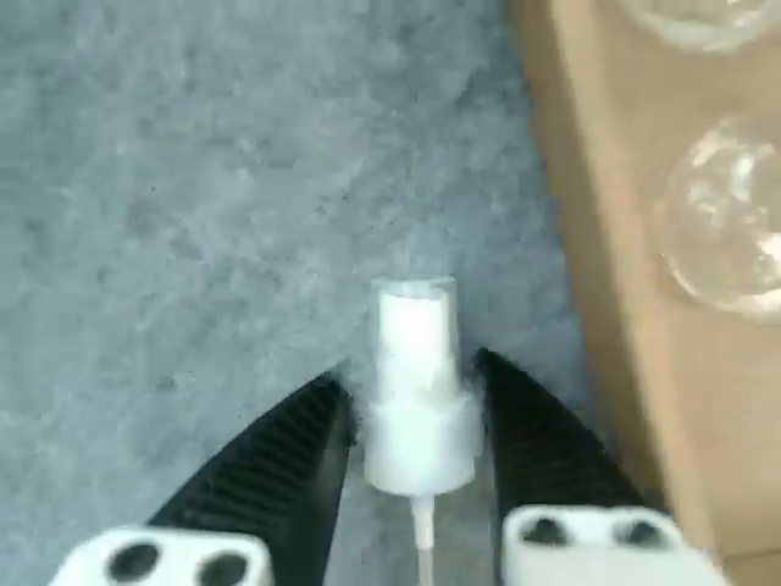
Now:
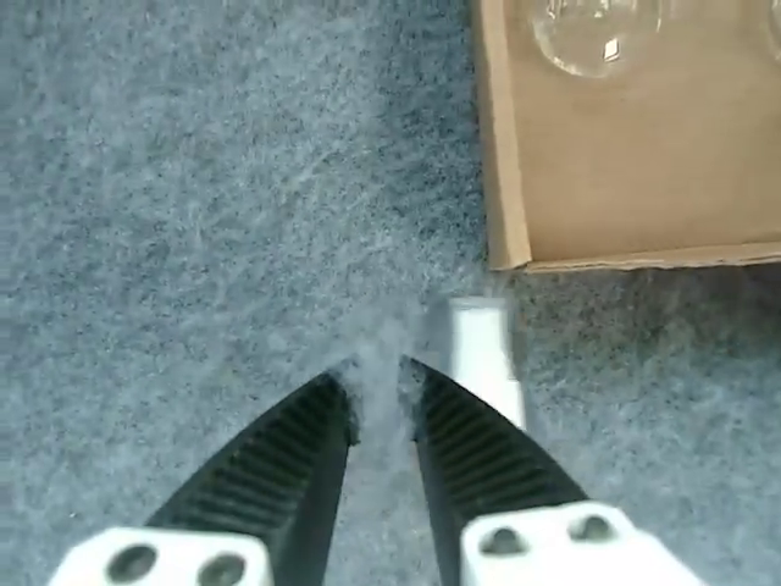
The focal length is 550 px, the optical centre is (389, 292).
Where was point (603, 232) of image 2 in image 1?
out of view
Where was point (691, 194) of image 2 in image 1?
out of view
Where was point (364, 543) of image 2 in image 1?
out of view
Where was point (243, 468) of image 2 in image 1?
on the gripper
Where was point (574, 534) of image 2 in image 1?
on the gripper
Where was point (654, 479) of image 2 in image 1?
out of view
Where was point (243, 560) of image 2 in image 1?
on the gripper
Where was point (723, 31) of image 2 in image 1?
out of view
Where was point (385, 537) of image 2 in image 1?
out of view
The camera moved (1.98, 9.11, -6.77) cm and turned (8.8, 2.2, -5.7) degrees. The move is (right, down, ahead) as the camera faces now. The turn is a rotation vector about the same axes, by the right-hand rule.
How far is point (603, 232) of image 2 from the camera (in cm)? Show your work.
Match in image 1: out of view, so can't triangulate
Estimated depth: about 17.0 cm
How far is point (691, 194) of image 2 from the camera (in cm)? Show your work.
Match in image 1: out of view, so can't triangulate
Estimated depth: about 16.8 cm
